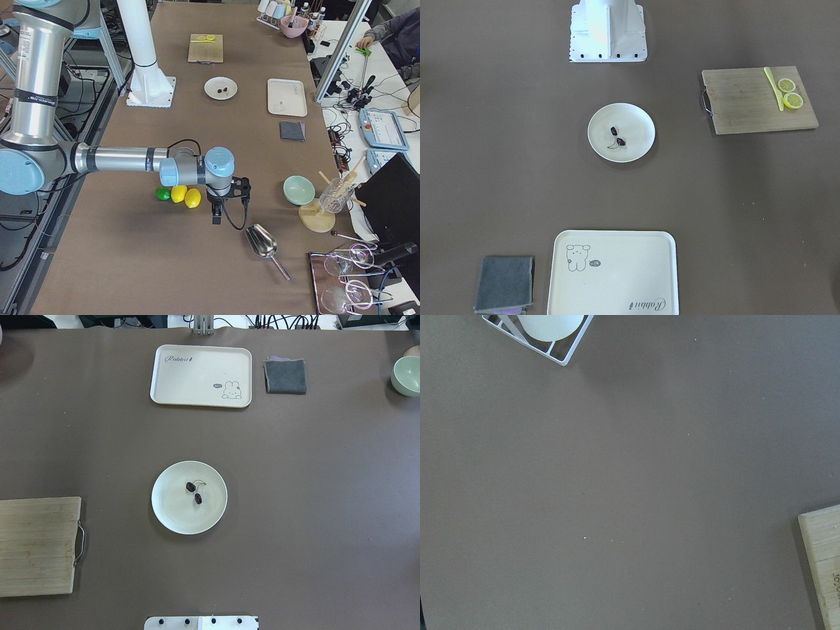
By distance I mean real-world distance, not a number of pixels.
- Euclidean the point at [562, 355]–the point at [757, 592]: 0.42 m
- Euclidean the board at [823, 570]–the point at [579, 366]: 0.43 m
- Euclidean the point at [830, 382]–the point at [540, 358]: 0.41 m
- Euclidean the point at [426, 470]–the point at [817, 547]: 0.54 m
